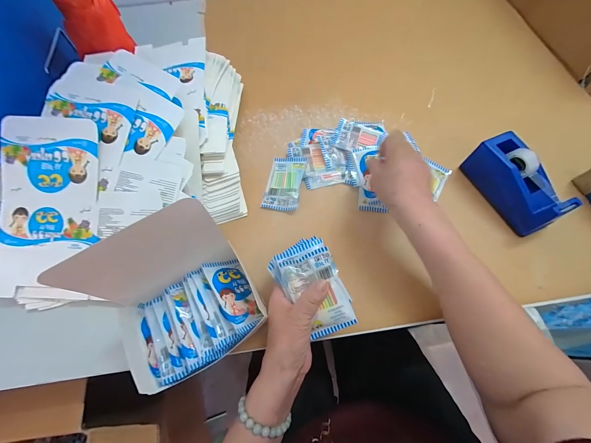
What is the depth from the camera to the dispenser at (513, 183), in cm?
39.6
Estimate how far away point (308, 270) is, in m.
0.305
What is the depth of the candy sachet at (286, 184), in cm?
44.7
